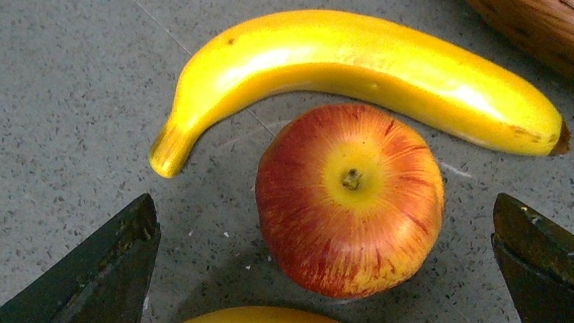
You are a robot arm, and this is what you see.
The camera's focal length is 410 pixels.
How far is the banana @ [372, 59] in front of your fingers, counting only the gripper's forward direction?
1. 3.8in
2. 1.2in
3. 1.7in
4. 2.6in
1
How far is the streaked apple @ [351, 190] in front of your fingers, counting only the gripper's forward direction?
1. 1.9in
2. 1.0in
2
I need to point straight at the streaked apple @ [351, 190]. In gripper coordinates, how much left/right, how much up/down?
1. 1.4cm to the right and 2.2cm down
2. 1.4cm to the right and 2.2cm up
1
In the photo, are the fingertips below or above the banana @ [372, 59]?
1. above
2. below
2
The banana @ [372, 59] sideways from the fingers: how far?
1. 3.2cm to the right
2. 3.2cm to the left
1
